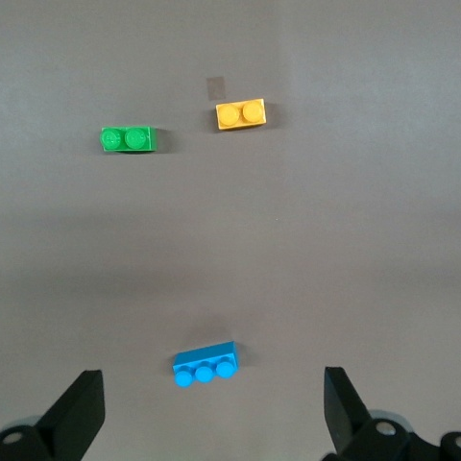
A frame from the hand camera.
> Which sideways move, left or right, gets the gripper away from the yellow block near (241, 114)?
left
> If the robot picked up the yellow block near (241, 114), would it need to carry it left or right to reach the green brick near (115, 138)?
left
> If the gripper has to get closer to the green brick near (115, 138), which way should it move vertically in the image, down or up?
up
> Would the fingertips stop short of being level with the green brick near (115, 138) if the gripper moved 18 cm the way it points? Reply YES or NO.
YES
